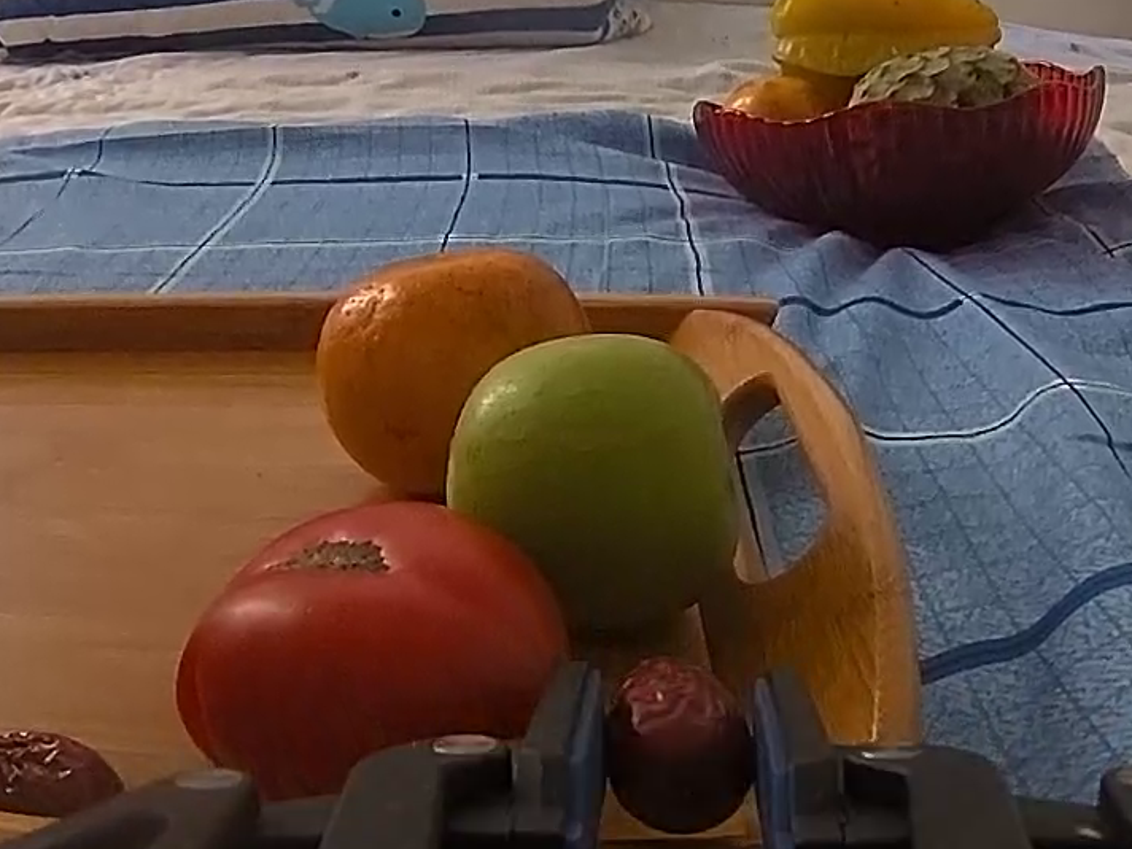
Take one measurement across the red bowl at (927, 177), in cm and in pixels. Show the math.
Physical size ~ 17.8 cm
Edges: (734, 187), (1089, 142)
Size in the image = sqrt((1089 - 734)**2 + (187 - 142)**2) = 358 px
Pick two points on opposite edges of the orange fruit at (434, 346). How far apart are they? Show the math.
Physical size ~ 6.0 cm
Edges: (344, 450), (516, 252)
Size in the image = sqrt((516 - 344)**2 + (450 - 252)**2) = 262 px
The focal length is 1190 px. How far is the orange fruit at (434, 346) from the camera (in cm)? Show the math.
Distance = focal length * physical size / size in the image = 1190 * 6.0 / 262 = 27.3 cm
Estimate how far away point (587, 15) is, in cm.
111.1
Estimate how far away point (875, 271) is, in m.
0.492
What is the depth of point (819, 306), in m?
0.443
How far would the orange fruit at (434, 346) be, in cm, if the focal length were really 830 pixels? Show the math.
Distance = focal length * physical size / size in the image = 830 * 6.0 / 262 = 19.0 cm
